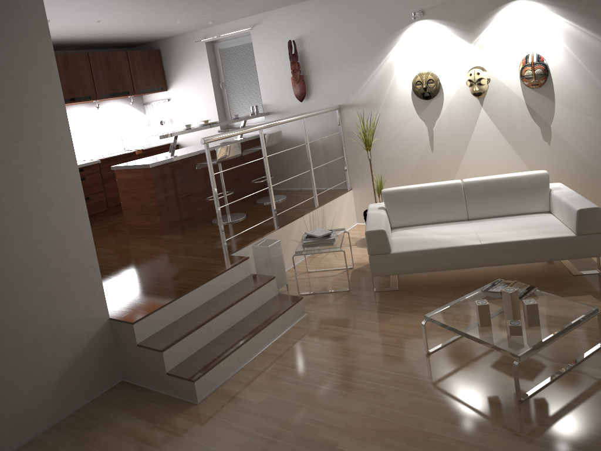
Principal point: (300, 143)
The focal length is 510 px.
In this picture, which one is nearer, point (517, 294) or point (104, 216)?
point (517, 294)

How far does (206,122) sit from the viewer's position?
20.1 ft

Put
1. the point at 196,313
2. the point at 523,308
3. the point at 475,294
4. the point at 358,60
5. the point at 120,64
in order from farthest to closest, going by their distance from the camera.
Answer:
the point at 120,64 → the point at 358,60 → the point at 196,313 → the point at 475,294 → the point at 523,308

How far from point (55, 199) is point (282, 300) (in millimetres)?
1864

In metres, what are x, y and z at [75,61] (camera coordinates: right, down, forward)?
(-2.92, -1.05, 6.66)

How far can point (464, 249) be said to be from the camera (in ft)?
13.2

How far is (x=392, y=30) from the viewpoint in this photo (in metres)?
5.70

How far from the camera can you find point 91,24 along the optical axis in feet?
18.2

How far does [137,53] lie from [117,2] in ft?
9.54

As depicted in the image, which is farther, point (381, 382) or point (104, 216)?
point (104, 216)

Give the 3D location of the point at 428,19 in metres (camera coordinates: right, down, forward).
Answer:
(1.36, -1.31, 5.45)

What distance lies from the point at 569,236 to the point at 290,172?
3.69 meters

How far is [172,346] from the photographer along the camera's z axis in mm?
3327

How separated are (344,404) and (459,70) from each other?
3.61m

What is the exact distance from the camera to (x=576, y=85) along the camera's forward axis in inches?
189

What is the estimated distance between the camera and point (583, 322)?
2.96m

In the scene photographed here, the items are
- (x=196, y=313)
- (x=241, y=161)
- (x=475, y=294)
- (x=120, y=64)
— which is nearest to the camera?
(x=475, y=294)

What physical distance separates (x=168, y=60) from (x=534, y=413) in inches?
261

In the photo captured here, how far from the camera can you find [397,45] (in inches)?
224

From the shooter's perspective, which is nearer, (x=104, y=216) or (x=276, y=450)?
(x=276, y=450)

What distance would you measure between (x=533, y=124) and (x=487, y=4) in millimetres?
1267

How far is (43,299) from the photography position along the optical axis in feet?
10.4

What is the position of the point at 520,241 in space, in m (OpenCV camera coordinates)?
(1.69, 0.76, 3.95)
